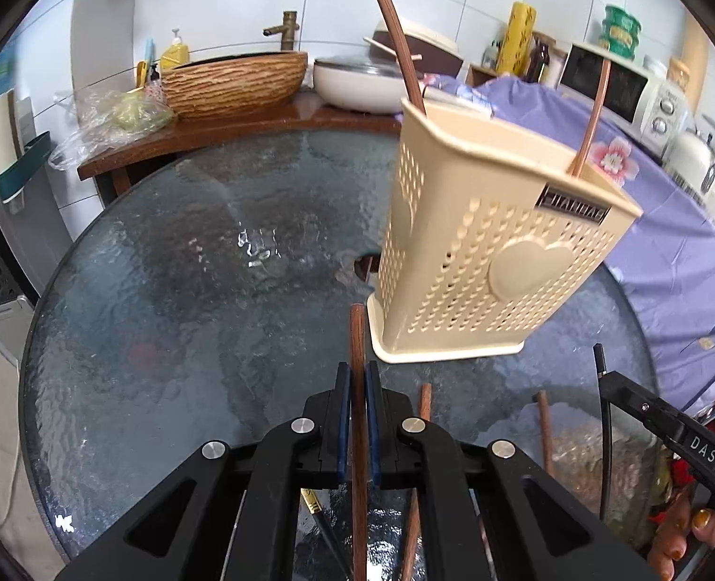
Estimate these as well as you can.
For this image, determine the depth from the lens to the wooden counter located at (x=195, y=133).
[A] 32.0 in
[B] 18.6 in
B
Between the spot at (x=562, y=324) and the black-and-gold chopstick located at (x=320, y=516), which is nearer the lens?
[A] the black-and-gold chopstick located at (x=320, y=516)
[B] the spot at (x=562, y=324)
A
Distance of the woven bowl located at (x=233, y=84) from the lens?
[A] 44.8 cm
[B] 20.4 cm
A
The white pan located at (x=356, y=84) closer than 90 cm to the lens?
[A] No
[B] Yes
B
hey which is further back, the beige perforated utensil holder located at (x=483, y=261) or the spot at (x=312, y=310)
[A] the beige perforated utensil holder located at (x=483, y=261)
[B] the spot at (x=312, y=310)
B
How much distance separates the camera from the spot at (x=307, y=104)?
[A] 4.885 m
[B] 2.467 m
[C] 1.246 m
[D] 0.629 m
D
